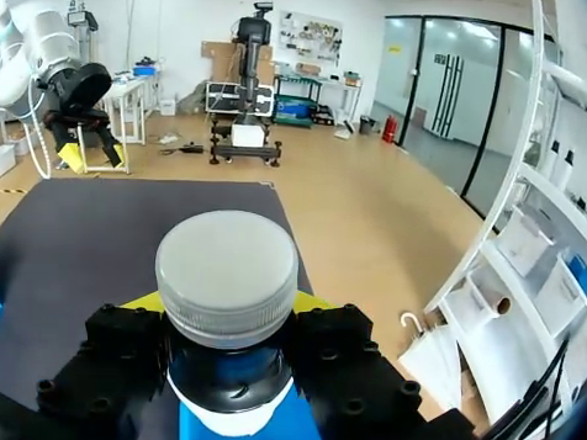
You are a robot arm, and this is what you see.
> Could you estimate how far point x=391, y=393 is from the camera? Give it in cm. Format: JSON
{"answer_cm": 5.5}
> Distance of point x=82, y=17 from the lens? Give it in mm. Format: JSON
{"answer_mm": 1820}
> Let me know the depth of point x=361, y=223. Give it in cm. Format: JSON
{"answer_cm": 201.4}
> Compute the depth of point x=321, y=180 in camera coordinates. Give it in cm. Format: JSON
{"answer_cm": 244.3}
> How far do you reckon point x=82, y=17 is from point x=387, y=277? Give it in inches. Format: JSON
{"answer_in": 181.3}
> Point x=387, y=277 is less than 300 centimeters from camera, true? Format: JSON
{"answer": true}
